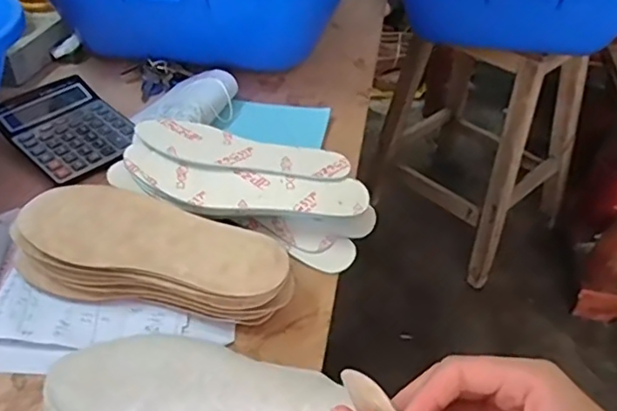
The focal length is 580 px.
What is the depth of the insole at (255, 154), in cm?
59.4
